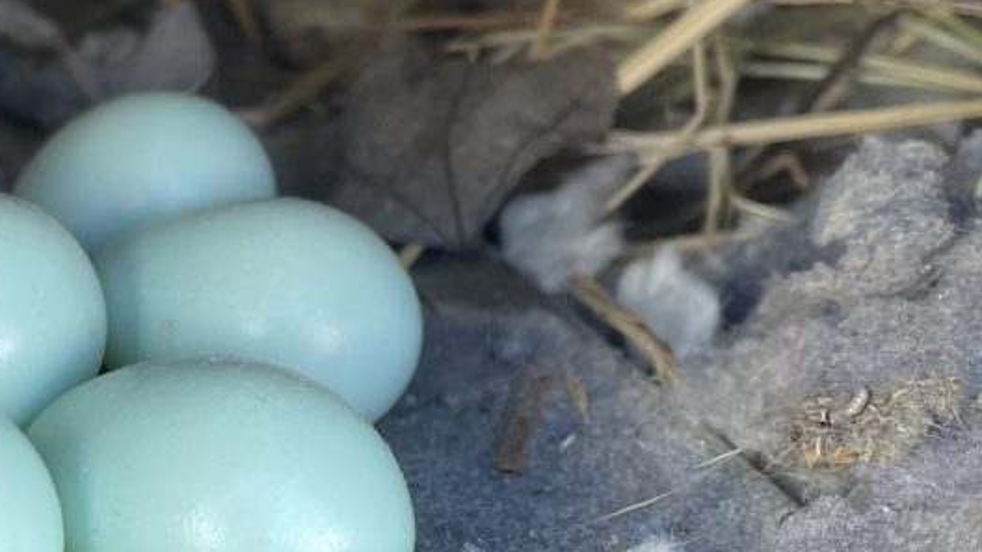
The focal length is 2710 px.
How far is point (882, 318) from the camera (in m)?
0.210
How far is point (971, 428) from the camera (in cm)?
19.7
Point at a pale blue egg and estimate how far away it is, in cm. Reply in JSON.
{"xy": [229, 513], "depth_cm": 19.0}
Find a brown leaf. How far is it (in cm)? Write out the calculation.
Location: (460, 136)
Opposite edges: (333, 190), (612, 78)
Apparent size = sqrt((612 - 333)^2 + (190 - 78)^2) = 301 px
Actual size ≈ 2.7 cm
Depth = focal length * actual size / apparent size = 2710 * 2.7 / 301 = 24.3 cm
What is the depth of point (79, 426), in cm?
19.7
